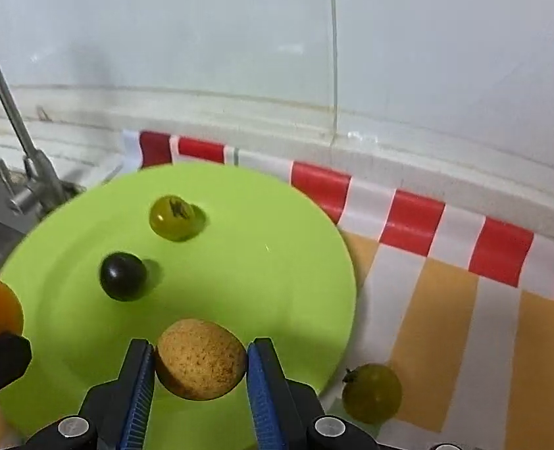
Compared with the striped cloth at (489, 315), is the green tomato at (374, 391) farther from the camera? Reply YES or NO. NO
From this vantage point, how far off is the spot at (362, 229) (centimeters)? about 26.9 cm
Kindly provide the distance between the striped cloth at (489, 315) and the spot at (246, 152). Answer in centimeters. about 20.0 cm
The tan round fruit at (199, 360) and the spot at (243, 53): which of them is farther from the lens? the spot at (243, 53)
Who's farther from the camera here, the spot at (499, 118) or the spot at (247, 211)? the spot at (247, 211)
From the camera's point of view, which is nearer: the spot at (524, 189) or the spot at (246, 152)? the spot at (524, 189)
